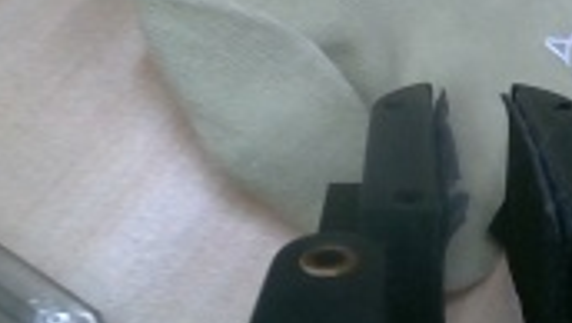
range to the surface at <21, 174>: 4.4 in
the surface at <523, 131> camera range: 3.3 in
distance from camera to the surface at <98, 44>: 4.7 in
